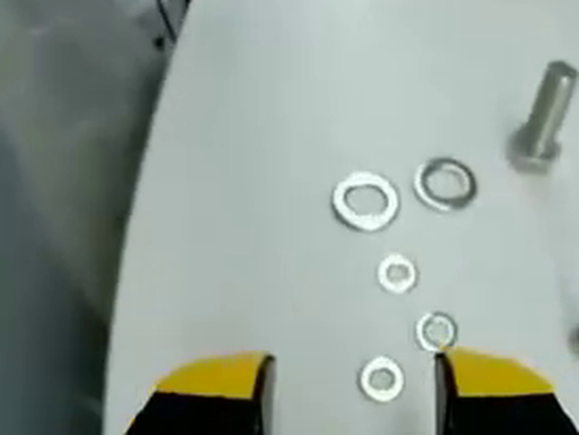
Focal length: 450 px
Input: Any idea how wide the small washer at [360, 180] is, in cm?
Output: 3.4 cm
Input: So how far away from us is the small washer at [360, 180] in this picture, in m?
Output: 0.240 m
